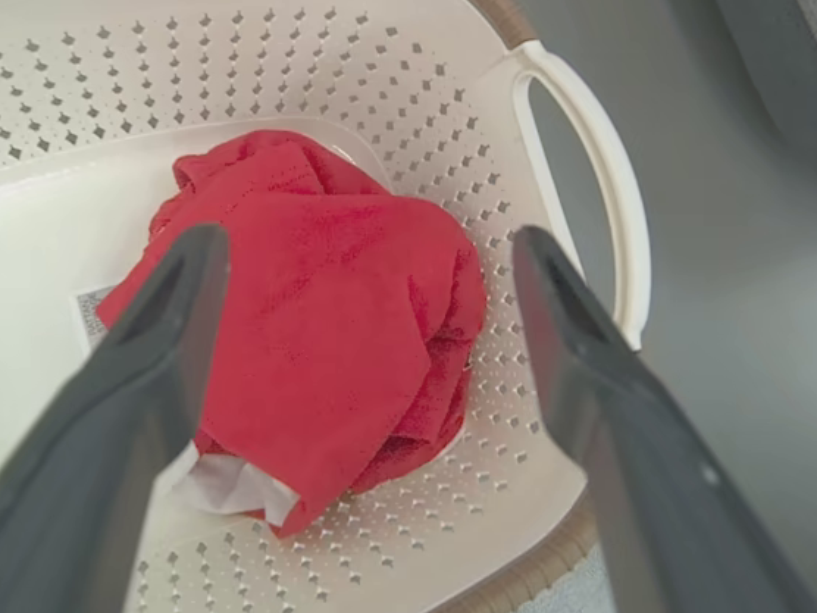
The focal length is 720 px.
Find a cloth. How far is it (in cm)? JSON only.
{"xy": [331, 293], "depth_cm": 28.7}
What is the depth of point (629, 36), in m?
0.444
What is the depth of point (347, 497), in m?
0.301
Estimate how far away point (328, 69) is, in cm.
33.1
